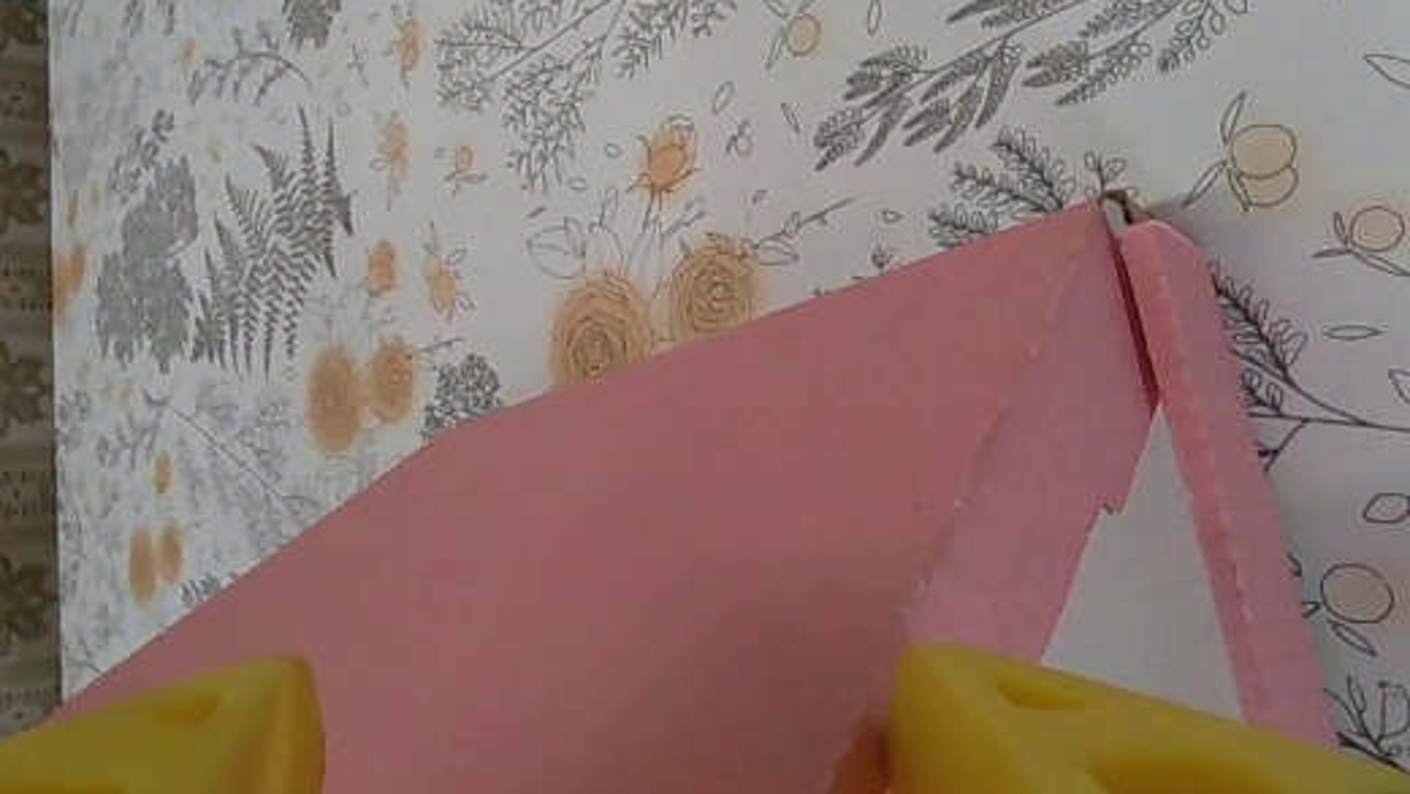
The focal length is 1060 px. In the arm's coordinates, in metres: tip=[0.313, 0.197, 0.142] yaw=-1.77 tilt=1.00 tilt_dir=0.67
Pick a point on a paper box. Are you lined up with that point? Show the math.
Paper box: at (600, 635)
Going straight down, the gripper lands at: (752, 667)
Gap right in the image ≈ -0.028 m
Gap up in the image ≈ -0.001 m
Image right, in the arm's axes = (cos(yaw), sin(yaw)) = (cos(-1.77), sin(-1.77)) = (-0.198, -0.980)
Image up, in the arm's axes = (-sin(yaw), cos(yaw)) = (0.980, -0.198)
Move = gap right * image right + gap up * image up = -0.028 * (-0.198, -0.980) + (-0.001) * (0.980, -0.198) = (0.005, 0.028) m
New position = tip + move = (0.313, 0.197) + (0.005, 0.028) = (0.318, 0.225) m
Length of the move = sqrt(0.005^2 + 0.028^2) = 0.028 m
Lined up (within 0.02 m)? 0.028 >= 0.02, so no
